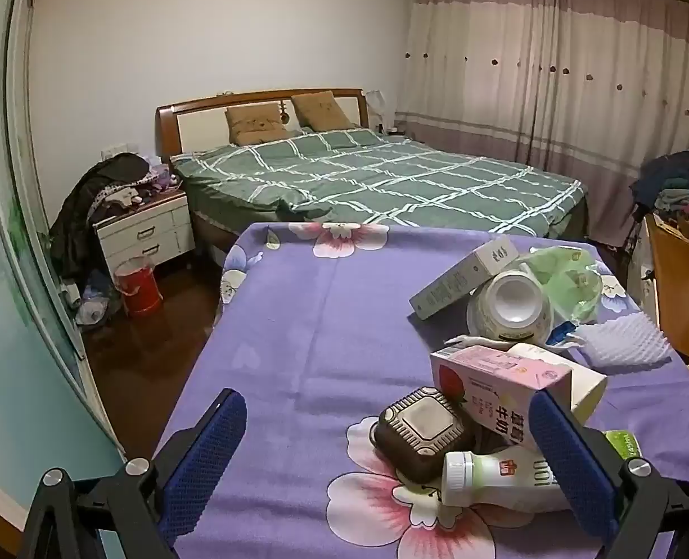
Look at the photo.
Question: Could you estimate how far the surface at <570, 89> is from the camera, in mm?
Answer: 2174

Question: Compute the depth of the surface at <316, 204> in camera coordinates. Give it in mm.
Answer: 1270

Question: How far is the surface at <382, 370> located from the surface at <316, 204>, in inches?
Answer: 40.2

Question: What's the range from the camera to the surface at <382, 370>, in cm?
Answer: 32.9

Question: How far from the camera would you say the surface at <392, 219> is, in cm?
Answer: 113.2

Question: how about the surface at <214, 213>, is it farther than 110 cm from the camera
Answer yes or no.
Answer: yes

